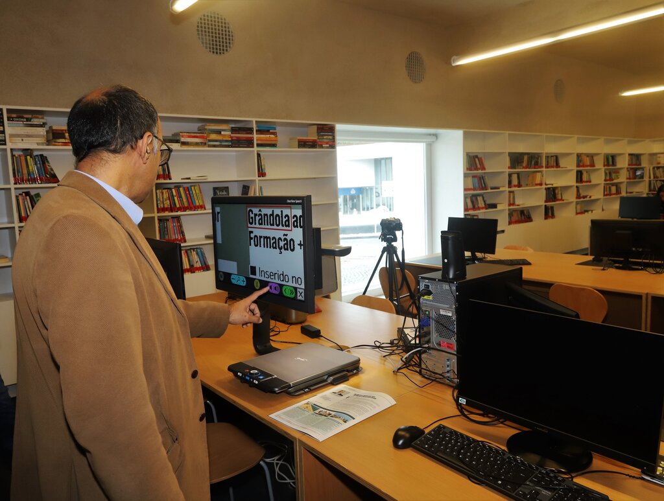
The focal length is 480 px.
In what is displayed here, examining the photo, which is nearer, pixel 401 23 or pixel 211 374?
pixel 211 374

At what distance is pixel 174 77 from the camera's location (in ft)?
14.6

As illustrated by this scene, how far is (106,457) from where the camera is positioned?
0.94m

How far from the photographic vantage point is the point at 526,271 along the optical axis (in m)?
4.15

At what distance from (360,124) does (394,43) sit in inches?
49.3

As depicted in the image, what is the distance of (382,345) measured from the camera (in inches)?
82.0

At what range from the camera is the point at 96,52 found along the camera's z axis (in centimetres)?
404

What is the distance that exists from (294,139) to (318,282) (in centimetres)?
326

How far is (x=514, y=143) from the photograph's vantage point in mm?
7656

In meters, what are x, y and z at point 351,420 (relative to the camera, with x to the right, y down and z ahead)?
(0.06, 0.50, 1.42)

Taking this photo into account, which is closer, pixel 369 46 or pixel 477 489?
pixel 477 489

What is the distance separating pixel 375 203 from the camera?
263 inches

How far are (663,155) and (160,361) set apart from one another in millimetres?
11889

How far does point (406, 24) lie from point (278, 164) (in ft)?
8.79

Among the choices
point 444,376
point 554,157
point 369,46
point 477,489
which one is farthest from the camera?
point 554,157

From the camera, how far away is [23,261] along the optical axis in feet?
3.39

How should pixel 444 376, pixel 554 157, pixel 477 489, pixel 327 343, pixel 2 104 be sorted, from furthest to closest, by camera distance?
pixel 554 157, pixel 2 104, pixel 327 343, pixel 444 376, pixel 477 489

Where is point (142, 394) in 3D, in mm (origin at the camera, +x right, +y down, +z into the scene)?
(-388, 295, 981)

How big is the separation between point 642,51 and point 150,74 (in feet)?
26.8

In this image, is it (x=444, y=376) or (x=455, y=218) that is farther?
(x=455, y=218)

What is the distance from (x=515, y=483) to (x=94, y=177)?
47.6 inches

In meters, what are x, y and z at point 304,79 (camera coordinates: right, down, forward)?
(-0.30, -1.89, 5.29)

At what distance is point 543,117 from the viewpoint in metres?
8.16
